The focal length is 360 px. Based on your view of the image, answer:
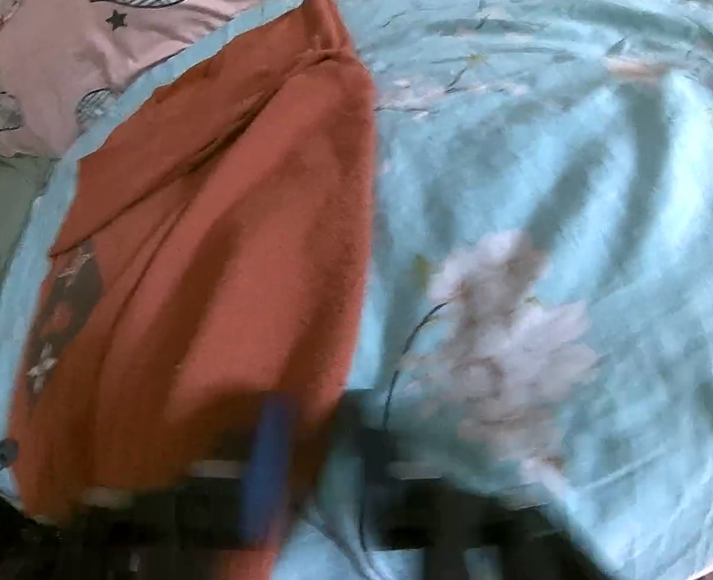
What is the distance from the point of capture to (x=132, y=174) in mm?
368

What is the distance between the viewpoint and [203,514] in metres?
0.063

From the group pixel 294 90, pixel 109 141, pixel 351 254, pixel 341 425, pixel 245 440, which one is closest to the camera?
pixel 245 440

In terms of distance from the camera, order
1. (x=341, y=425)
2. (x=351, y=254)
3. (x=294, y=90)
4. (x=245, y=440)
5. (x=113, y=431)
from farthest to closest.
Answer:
(x=294, y=90), (x=113, y=431), (x=351, y=254), (x=341, y=425), (x=245, y=440)

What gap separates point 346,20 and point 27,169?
789 mm

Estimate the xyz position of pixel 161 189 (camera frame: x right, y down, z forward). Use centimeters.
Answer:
(-19.5, -10.5, 32.0)

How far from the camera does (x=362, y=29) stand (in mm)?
291

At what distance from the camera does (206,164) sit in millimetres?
295

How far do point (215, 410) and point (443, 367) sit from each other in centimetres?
8.2

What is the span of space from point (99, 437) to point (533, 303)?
23.4cm

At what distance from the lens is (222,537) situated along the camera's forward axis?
6.2 centimetres

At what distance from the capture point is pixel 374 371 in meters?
0.118

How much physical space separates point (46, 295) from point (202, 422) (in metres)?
0.383

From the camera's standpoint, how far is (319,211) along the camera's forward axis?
0.512ft

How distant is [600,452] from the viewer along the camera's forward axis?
0.248ft

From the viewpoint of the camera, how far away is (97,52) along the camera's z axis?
0.428 m

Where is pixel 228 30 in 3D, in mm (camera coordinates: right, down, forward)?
(-187, -417, 442)

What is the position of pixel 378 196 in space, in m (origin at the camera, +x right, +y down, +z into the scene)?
(0.010, -0.042, 0.158)

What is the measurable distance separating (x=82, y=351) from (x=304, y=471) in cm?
22.7

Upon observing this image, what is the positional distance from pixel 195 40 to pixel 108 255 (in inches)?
17.52

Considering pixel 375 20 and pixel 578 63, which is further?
pixel 375 20

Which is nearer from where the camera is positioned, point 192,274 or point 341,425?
point 341,425

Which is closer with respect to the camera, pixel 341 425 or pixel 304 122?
pixel 341 425
